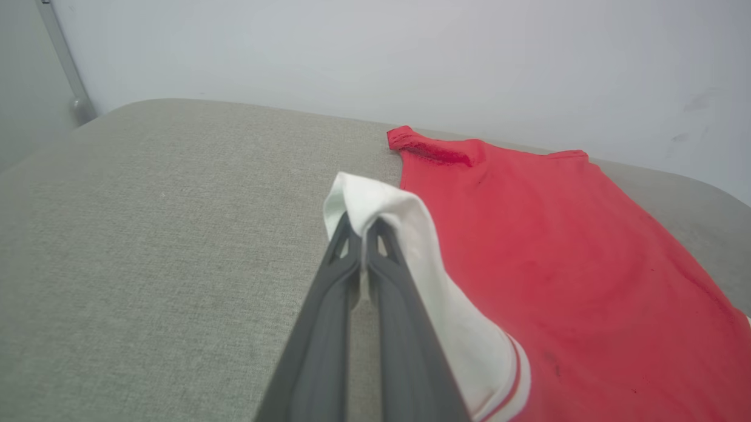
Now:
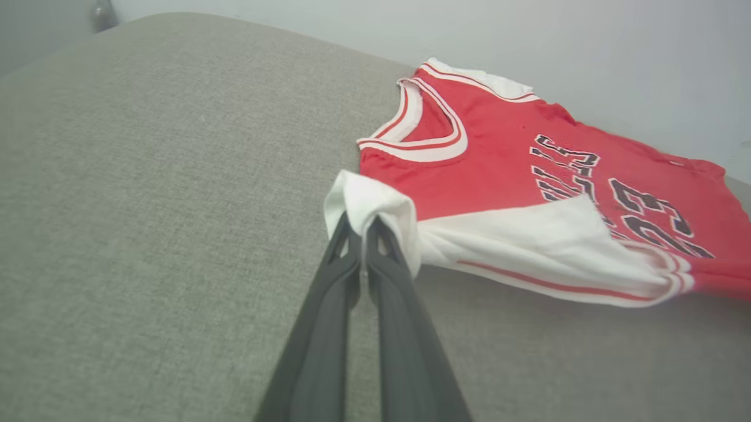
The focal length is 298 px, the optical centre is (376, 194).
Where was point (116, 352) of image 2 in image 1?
[93, 389]
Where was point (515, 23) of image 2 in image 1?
[444, 69]
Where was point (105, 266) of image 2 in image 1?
[83, 324]
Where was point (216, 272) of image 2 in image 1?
[172, 318]
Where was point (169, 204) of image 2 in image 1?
[134, 269]
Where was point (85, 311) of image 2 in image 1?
[69, 361]
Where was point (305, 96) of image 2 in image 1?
[252, 162]
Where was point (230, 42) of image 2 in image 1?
[190, 123]
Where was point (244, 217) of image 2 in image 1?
[196, 272]
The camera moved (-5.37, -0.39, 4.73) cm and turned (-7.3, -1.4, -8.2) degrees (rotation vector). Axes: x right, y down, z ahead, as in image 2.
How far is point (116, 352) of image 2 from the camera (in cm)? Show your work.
Match in image 1: (93, 389)
Lens distortion: too large to triangulate
Estimated depth ≈ 12.5 cm
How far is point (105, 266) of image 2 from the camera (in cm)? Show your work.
Match in image 1: (83, 324)
Lens distortion: too large to triangulate
Estimated depth ≈ 14.5 cm
